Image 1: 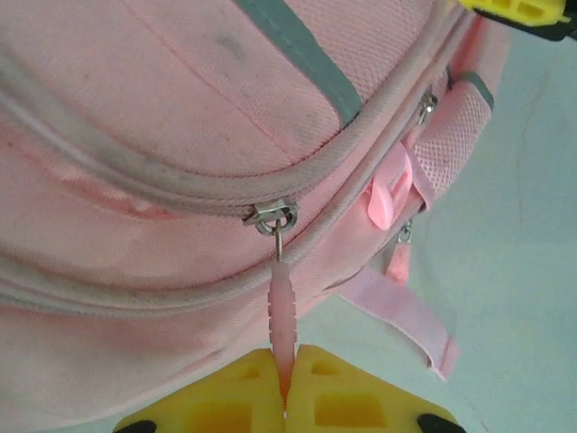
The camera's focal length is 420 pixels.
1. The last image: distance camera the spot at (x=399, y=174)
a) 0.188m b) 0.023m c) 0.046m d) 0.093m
a) 0.188m
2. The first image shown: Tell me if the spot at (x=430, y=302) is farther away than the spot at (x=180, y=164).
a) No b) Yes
b) Yes
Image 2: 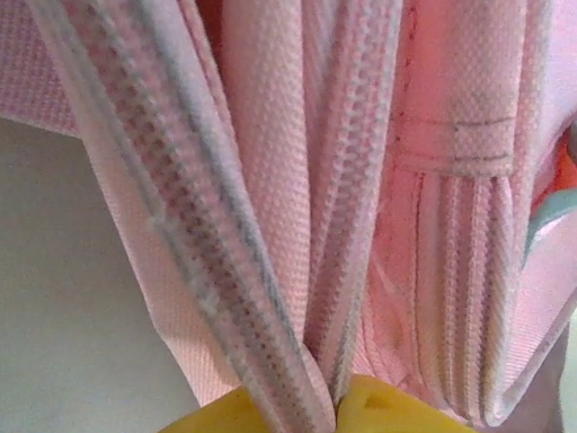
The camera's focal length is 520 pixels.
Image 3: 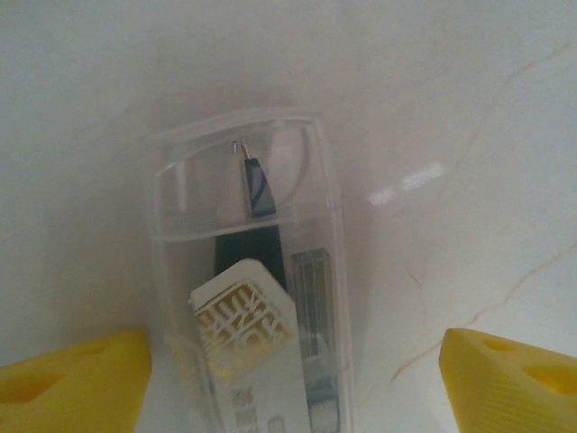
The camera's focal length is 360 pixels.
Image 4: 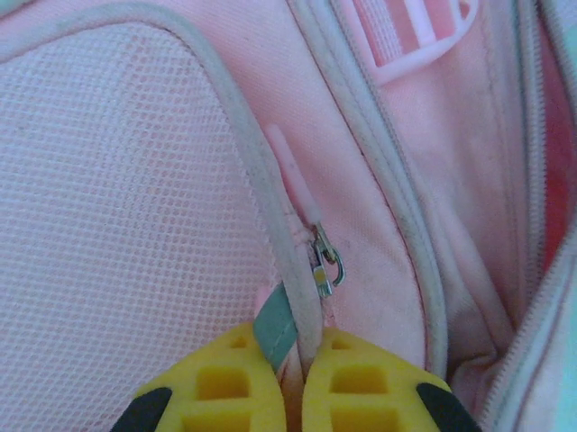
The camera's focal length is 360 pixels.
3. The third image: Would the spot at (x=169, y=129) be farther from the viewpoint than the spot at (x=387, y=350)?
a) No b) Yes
a) No
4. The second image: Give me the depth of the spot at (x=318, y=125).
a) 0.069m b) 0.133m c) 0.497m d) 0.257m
a) 0.069m
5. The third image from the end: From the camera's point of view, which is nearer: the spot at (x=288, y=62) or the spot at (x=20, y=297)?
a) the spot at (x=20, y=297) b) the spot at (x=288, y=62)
b) the spot at (x=288, y=62)
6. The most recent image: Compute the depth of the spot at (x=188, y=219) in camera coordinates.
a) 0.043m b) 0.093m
b) 0.093m
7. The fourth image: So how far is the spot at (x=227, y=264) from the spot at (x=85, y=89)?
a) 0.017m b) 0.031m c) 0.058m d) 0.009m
c) 0.058m
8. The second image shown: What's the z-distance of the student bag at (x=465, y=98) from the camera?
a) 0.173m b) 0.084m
b) 0.084m
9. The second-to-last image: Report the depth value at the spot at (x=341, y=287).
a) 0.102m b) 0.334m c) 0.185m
a) 0.102m
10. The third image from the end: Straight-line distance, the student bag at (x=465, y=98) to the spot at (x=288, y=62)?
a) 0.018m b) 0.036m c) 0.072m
b) 0.036m
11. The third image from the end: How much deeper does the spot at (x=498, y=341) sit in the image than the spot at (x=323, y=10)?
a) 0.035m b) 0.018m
a) 0.035m
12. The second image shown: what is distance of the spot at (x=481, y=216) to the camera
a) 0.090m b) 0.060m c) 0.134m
a) 0.090m
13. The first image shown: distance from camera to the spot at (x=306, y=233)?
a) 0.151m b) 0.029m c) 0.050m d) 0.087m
a) 0.151m
